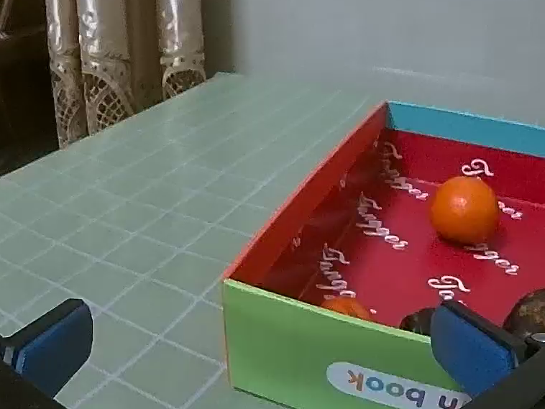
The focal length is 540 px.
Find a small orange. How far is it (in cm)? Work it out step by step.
Pixel: (465, 213)
Endpoints: (464, 177), (464, 244)
Size in the image = 244 - 177 = 67 px
True size ≈ 3.8 cm
Distance from the camera = focal length × true size / size in the image = 540 × 3.8 / 67 = 30.6 cm
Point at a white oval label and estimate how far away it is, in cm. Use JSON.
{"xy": [349, 378], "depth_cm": 17.8}
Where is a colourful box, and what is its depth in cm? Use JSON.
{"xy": [354, 232], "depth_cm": 32.1}
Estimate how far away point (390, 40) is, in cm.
61.4
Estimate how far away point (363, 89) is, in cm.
65.4
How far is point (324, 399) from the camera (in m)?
0.19
